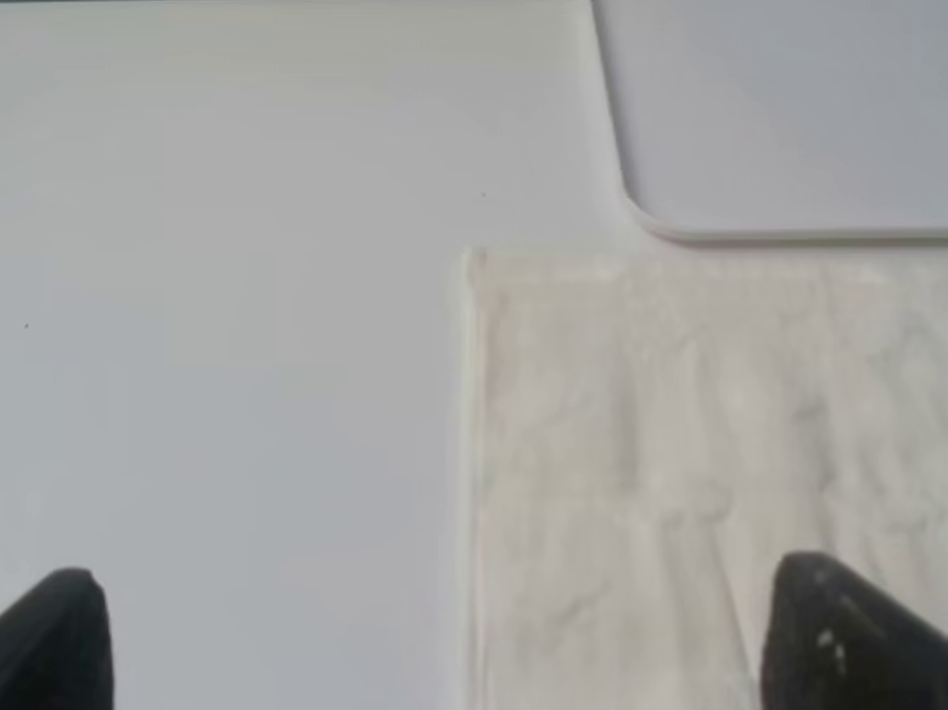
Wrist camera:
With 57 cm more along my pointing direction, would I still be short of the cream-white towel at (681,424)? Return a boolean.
False

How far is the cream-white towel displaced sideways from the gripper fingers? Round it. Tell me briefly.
Something like 12 cm right.

